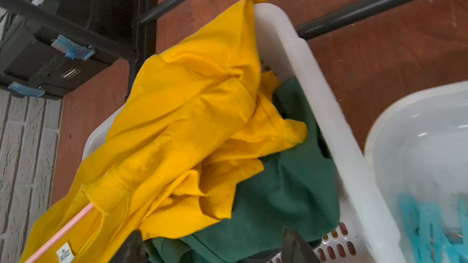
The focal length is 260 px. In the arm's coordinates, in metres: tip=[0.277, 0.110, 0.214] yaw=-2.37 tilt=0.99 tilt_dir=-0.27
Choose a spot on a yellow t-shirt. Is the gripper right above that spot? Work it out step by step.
Yellow t-shirt: at (198, 123)
Spot straight below the gripper: (331, 219)
Gap right in the image ≈ -0.069 m
Gap up in the image ≈ 0.068 m
Image right, in the arm's axes = (cos(yaw), sin(yaw)) = (cos(-2.37), sin(-2.37)) = (-0.717, -0.697)
Image up, in the arm's axes = (-sin(yaw), cos(yaw)) = (0.697, -0.717)
Move = gap right · image right + gap up · image up = -0.069 · (-0.717, -0.697) + 0.068 · (0.697, -0.717) = (0.097, -0.001) m
Goal = tip + move = (0.277, 0.110) + (0.097, -0.001) = (0.374, 0.109) m
Distance to move = √(0.097² + (-0.001)²) = 0.097 m
Lined up (within 0.02 m)? 0.097 ≥ 0.02, so no
